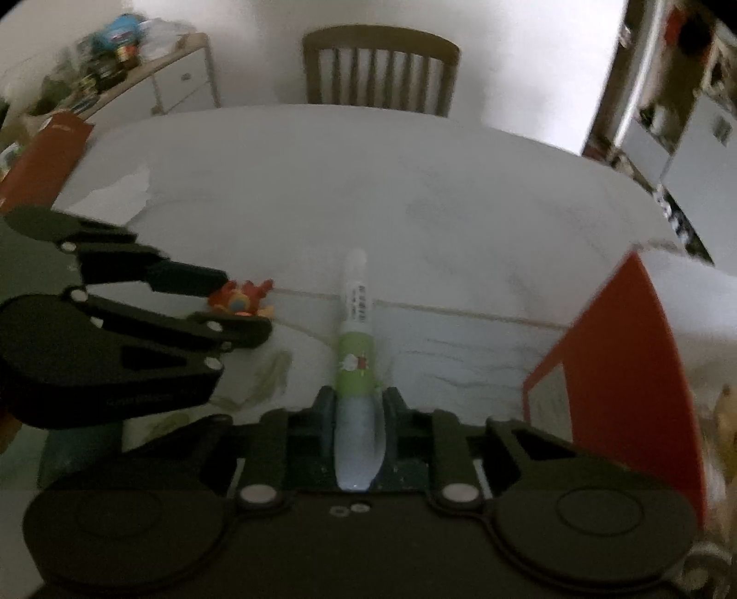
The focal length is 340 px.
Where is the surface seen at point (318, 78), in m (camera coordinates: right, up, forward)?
(-0.126, 0.702, 0.842)

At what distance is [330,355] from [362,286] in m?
0.04

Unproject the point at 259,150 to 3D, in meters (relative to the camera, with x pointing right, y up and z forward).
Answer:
(-0.101, 0.164, 0.305)

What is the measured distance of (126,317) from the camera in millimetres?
95

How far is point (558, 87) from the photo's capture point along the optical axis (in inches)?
29.97

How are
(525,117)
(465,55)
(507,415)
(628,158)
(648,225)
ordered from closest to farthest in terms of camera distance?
(507,415)
(648,225)
(465,55)
(525,117)
(628,158)

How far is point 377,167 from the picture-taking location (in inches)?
11.29

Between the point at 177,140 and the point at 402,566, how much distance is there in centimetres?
44.4

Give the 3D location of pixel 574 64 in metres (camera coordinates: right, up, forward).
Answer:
(0.647, 0.758, 0.676)

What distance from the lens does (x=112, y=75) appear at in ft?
1.74

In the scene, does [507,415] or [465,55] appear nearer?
[507,415]

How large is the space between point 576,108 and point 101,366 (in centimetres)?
125.3

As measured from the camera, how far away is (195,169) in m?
0.29

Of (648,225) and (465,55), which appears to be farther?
(465,55)

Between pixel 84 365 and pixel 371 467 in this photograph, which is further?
pixel 371 467

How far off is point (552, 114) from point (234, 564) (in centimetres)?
123.4

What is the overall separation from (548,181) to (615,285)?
0.25 m

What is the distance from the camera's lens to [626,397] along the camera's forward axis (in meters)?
0.09

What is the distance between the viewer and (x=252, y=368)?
0.18m

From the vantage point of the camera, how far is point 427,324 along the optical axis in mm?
197

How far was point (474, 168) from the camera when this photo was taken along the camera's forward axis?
0.967 ft

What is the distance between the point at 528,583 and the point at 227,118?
18.45 inches

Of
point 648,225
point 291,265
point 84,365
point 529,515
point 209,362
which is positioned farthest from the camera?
point 648,225
